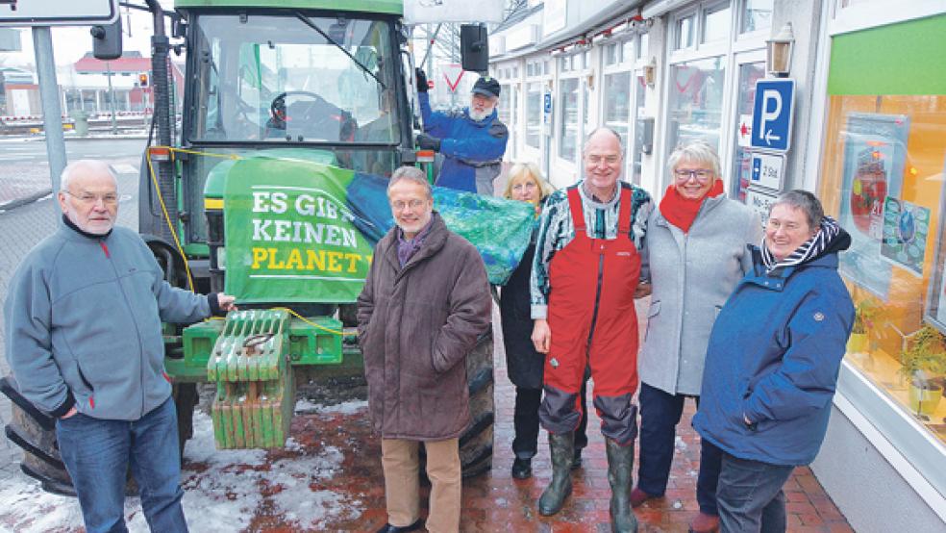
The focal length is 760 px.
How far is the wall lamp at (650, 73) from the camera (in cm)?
889.8
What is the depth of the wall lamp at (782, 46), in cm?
459.4
